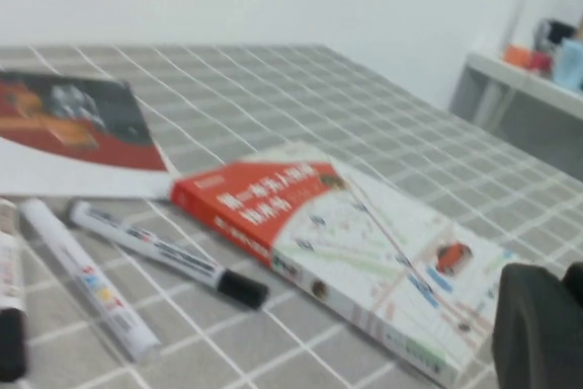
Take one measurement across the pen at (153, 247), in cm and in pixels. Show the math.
Actual size ≈ 14.4 cm
Opposite edges: (69, 208), (264, 299)
Apparent size = √((264 − 69)² + (299 − 208)²) = 215 px
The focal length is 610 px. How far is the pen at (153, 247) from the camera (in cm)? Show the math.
Distance from the camera = focal length × actual size ÷ apparent size = 610 × 14.4 ÷ 215 = 40.9 cm
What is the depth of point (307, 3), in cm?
91.8
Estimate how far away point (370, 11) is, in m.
1.030
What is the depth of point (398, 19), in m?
1.092
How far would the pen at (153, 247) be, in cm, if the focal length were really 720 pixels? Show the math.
Distance from the camera = focal length × actual size ÷ apparent size = 720 × 14.4 ÷ 215 = 48.2 cm
